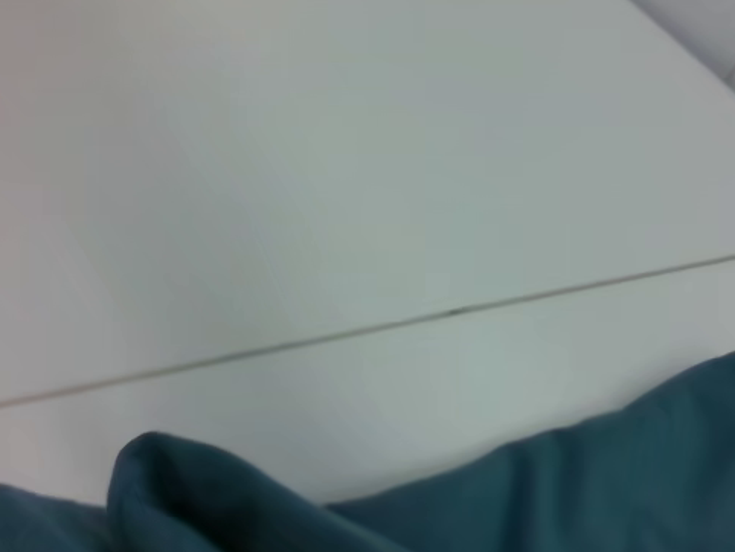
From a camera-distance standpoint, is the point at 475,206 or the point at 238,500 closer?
the point at 238,500

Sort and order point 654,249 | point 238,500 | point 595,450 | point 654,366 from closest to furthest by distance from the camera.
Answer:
point 238,500 < point 595,450 < point 654,366 < point 654,249

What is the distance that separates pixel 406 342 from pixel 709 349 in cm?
20.7

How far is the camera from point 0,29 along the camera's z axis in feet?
1.815

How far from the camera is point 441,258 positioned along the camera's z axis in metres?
0.545

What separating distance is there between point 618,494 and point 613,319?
0.447 feet

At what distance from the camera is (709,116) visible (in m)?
0.825

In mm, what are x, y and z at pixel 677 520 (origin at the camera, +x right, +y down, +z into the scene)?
(148, 118, 455)

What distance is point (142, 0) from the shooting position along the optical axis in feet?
2.083

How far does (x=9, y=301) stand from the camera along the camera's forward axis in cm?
40.9

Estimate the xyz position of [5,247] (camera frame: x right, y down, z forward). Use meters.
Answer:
(-0.170, -0.013, 0.430)

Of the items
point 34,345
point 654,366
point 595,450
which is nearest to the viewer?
point 34,345

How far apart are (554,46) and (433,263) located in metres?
0.360

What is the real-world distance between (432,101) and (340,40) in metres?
0.084

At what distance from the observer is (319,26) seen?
2.289 ft

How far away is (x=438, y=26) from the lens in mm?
766

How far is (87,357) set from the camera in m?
0.402

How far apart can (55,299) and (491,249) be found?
0.871ft

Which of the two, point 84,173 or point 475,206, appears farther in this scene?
point 475,206

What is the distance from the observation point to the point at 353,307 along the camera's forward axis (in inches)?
19.16

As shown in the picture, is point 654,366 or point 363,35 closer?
point 654,366

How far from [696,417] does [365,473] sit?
8.13 inches

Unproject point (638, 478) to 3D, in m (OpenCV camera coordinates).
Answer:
(0.133, 0.100, 0.467)
